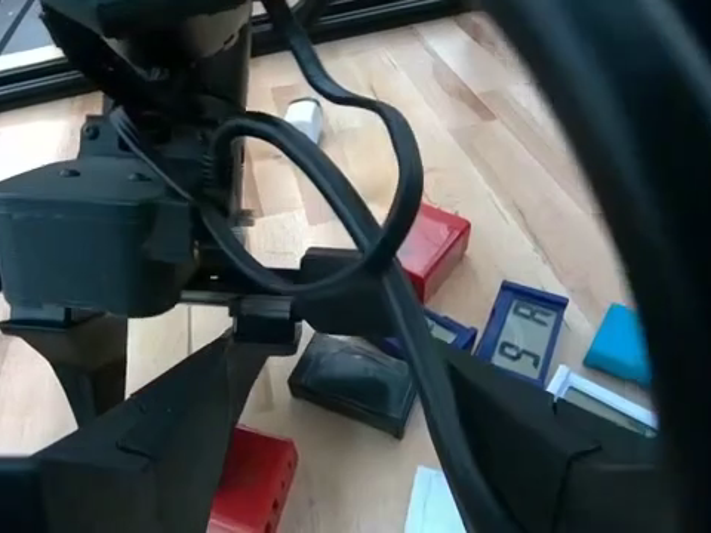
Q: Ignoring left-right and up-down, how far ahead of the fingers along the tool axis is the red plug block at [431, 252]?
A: Approx. 16.6 centimetres.
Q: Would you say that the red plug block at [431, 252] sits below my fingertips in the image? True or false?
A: False.
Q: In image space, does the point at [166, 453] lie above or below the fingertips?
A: Below.
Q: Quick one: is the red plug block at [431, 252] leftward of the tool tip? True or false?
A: false
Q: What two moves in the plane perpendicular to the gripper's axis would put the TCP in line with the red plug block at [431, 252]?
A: Right: 7.3 centimetres / down: 2.8 centimetres.
